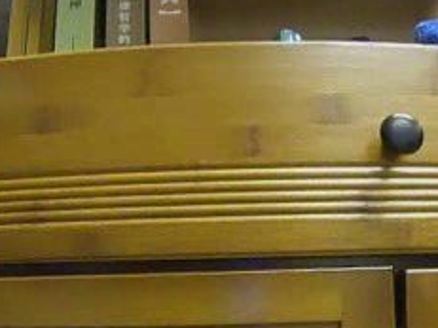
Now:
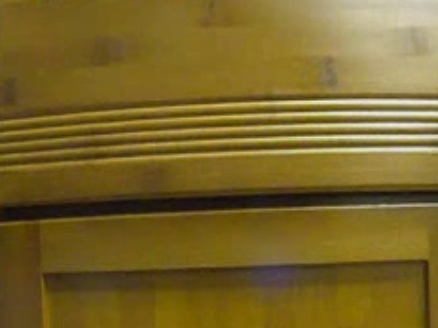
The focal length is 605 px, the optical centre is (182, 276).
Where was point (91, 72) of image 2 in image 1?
[33, 140]
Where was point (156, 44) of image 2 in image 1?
[93, 113]
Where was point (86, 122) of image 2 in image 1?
[27, 188]
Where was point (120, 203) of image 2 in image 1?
[57, 265]
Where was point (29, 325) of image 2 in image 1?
out of view
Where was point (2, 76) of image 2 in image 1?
out of view
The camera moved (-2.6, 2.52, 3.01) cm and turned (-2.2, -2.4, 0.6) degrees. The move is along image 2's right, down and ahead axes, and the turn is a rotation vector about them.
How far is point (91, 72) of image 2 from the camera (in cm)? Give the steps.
Same point in image 1: (33, 140)
Lens distortion: too large to triangulate
Depth ≈ 33.3 cm
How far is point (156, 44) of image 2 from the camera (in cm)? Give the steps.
Same point in image 1: (93, 113)
Lens distortion: too large to triangulate
Depth ≈ 32.9 cm
